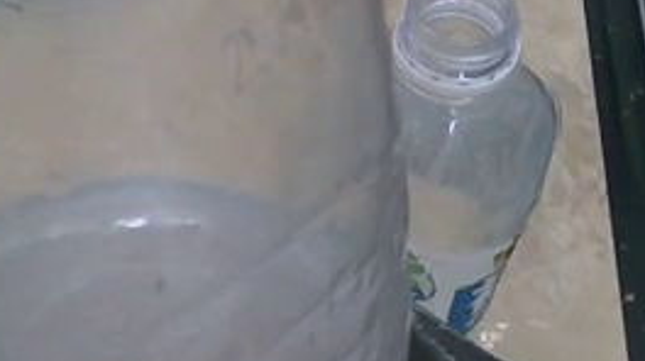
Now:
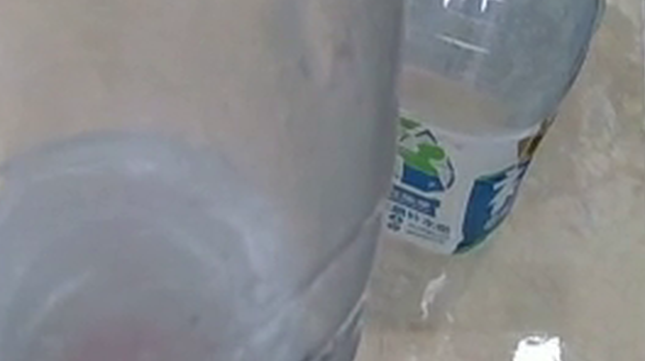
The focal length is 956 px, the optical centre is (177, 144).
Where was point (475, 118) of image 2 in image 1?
[453, 238]
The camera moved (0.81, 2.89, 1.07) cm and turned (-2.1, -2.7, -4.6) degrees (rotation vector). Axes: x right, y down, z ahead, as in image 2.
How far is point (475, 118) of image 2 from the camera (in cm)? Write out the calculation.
In image 1: (453, 238)
Lens distortion: small
With the camera's turn undone = (453, 238) rotated by (2.1, 2.7, 4.6) degrees = (494, 228)
Shift in y = 228 - 118 = 110 px
Pixels from centre = 228 - 144 = 84 px
Depth = (focal length * move down - pixels from centre * move ahead) / shift = (956 * 2.89 - 84 * 1.07) / 110 = (2762.84 - 89.88) / 110 = 2672.96 / 110 = 24.3 cm
